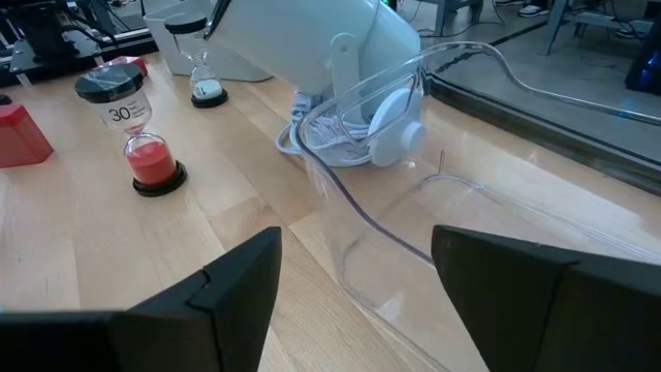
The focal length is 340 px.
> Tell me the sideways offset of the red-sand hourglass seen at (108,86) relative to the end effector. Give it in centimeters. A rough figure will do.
17 to the left
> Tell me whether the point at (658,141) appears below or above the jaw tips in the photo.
above
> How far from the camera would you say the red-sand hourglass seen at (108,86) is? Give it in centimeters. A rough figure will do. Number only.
24
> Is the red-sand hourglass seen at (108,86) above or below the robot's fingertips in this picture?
above
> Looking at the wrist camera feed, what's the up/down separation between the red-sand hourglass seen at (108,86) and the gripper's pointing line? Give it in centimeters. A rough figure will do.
4 up
